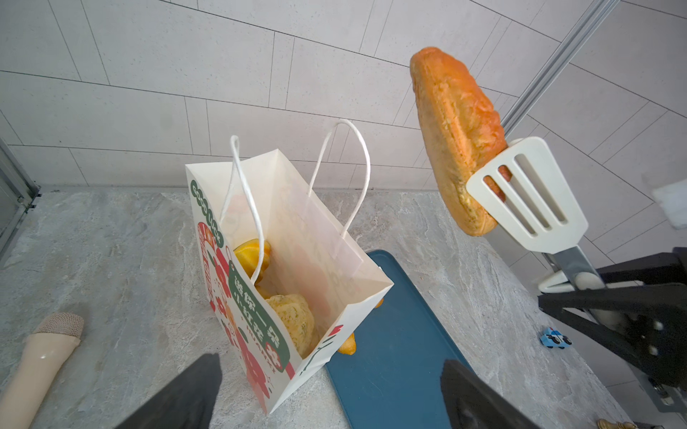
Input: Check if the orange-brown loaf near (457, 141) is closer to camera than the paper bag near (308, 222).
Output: Yes.
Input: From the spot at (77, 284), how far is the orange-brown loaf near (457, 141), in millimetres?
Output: 562mm.
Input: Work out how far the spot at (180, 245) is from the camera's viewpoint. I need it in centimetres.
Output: 47.5cm.
